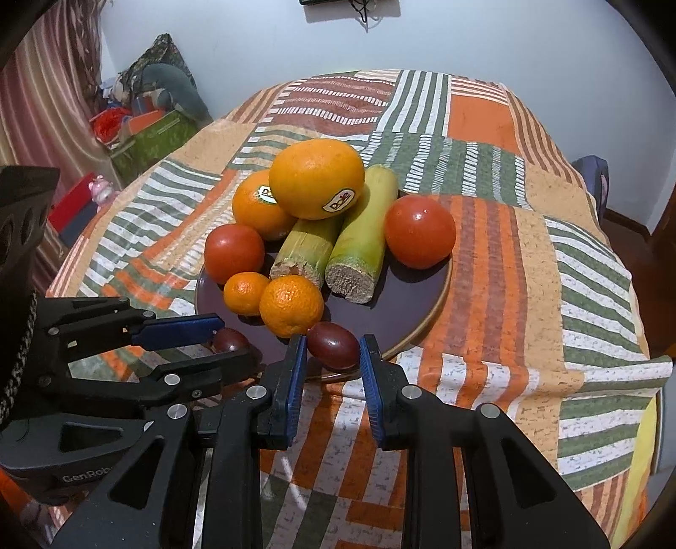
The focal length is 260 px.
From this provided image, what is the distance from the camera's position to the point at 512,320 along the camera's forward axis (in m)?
0.136

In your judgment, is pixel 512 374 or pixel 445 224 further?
pixel 445 224

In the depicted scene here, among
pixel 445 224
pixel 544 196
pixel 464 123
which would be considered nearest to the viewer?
pixel 445 224

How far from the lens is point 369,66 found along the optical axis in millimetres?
869

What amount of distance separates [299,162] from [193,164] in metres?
0.314

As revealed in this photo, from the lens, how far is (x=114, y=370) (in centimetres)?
15.7

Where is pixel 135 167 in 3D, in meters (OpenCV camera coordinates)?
(-1.116, -0.644, 1.084)

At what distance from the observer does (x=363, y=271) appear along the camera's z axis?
146 mm

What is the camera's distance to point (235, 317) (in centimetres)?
17.9

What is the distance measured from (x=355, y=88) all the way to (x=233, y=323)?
45.1 cm

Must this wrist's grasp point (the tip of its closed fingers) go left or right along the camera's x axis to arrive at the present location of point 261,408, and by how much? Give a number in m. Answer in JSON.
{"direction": "left", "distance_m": 0.022}

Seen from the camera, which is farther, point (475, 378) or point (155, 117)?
point (155, 117)

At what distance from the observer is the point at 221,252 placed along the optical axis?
171 mm

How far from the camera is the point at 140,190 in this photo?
1.026 feet

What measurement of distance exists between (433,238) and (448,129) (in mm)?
272

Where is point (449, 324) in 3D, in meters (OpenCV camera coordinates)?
(0.072, 0.026, 0.144)

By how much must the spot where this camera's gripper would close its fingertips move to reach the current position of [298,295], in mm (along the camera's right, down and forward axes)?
(-18, -28, 13)

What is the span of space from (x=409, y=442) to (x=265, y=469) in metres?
0.087

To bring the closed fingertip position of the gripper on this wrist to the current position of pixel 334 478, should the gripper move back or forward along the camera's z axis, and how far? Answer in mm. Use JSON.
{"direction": "back", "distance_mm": 30}

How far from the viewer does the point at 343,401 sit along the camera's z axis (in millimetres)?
126

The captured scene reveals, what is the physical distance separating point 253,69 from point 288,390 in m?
1.487

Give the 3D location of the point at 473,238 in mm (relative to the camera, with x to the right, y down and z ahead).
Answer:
(116, -33, 186)

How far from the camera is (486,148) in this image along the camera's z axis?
10.44 inches

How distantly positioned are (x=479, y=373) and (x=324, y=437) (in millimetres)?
83

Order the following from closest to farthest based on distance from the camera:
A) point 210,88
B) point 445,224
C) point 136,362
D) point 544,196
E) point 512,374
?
point 512,374
point 445,224
point 136,362
point 544,196
point 210,88

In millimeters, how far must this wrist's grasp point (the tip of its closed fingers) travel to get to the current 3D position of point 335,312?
41

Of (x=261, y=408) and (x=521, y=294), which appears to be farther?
(x=521, y=294)
